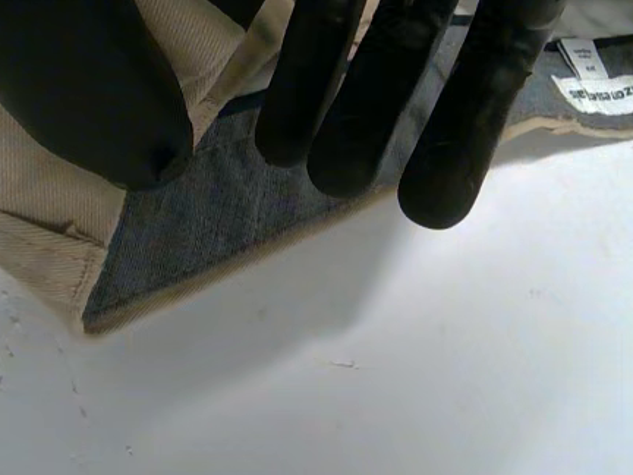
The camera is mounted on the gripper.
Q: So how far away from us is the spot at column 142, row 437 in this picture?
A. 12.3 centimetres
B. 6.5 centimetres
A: A
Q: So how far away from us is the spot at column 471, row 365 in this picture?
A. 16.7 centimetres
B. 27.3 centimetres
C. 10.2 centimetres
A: A
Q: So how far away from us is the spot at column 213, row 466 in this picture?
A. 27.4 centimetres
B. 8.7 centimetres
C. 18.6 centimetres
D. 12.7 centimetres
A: D
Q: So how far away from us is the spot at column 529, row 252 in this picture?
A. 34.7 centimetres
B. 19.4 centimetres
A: B
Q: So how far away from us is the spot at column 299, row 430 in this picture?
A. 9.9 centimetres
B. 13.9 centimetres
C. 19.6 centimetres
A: B
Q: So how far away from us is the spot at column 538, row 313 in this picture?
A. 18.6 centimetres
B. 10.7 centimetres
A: A
